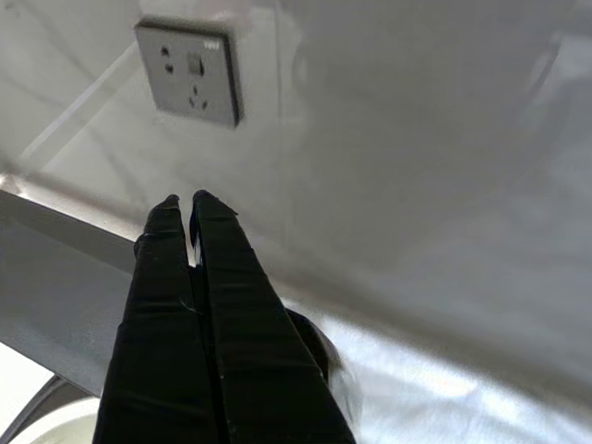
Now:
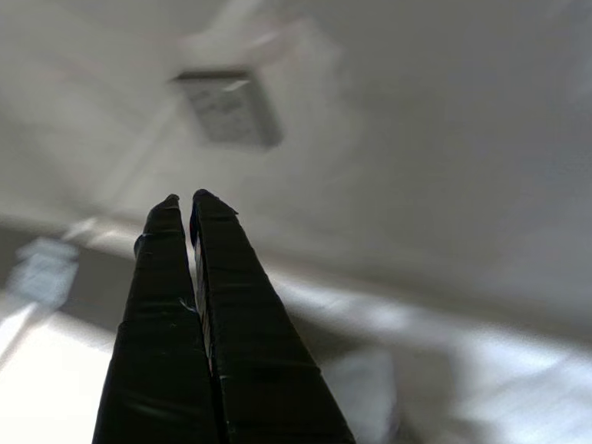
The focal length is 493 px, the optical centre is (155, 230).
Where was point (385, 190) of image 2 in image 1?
[345, 194]
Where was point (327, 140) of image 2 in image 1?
[297, 128]
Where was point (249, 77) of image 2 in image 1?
[222, 41]
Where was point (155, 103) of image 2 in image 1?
[104, 52]
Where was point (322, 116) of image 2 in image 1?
[299, 99]
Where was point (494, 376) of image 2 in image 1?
[410, 398]
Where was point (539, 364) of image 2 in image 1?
[451, 390]
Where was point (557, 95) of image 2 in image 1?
[573, 117]
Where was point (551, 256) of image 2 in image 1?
[497, 287]
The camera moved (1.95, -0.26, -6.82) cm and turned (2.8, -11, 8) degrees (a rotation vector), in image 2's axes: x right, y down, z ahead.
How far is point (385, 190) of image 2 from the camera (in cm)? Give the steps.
Match in image 1: (345, 194)
Lens distortion: small
With the camera's turn undone = (345, 194) rotated by (-2.8, 11, -8) degrees = (456, 180)
Parallax in x = 456 - 385 = 71 px
Pixels from centre = 456 - 155 = 301 px
Depth = (focal length * move right - pixels from centre * move ahead) / parallax = (493 * 1.95 - 301 * (-6.82)) / 71 = (961.35 - (-2052.82)) / 71 = 3014.17 / 71 = 42.5 cm
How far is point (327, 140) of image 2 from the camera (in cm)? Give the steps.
Match in image 1: (297, 128)
Lens distortion: small
With the camera's turn undone = (297, 128) rotated by (-2.8, 11, -8) degrees = (389, 119)
Parallax in x = 389 - 327 = 62 px
Pixels from centre = 389 - 155 = 234 px
Depth = (focal length * move right - pixels from centre * move ahead) / parallax = (493 * 1.95 - 234 * (-6.82)) / 62 = (961.35 - (-1595.88)) / 62 = 2557.23 / 62 = 41.2 cm
